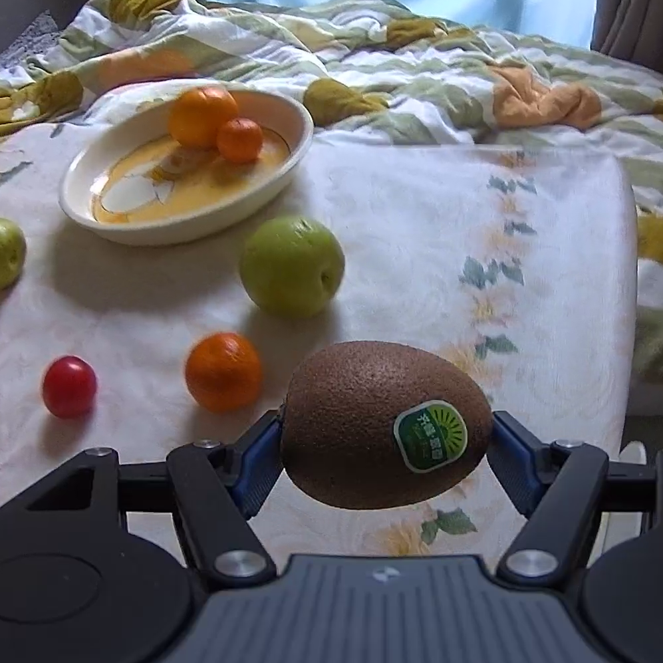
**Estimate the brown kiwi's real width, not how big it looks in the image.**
5.2 centimeters

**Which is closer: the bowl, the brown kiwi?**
The brown kiwi

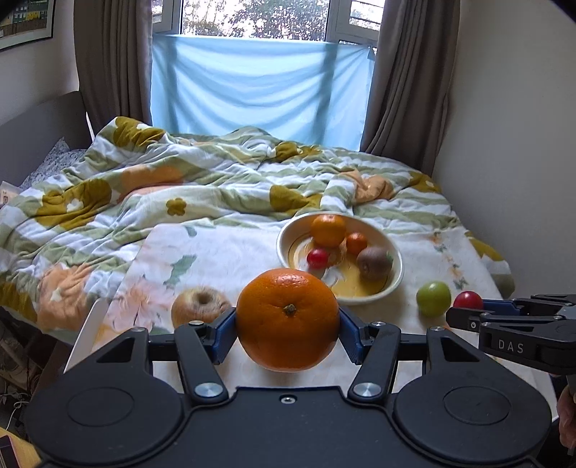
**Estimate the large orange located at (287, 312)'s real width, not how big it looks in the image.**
4.9 centimeters

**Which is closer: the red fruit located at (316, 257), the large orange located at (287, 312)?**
The large orange

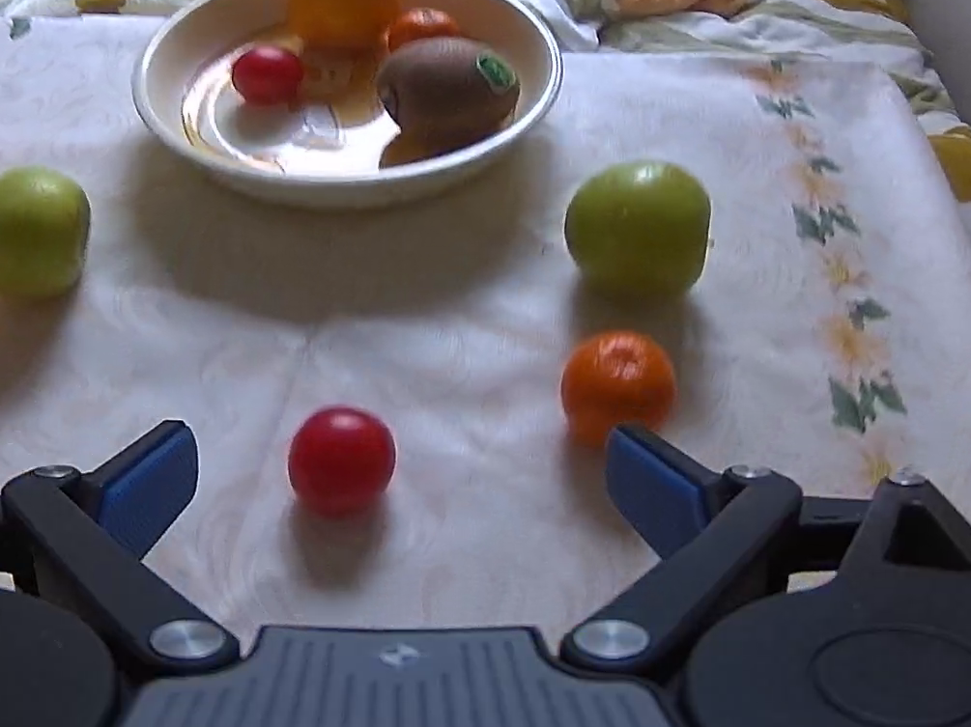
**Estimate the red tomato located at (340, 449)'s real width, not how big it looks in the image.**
3.0 centimeters

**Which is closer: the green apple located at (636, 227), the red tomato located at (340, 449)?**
The red tomato

